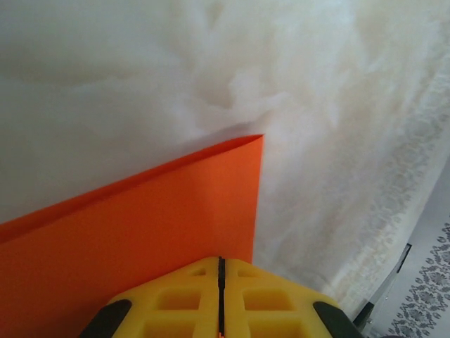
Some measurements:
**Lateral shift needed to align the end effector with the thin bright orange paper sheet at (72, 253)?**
1.2in left

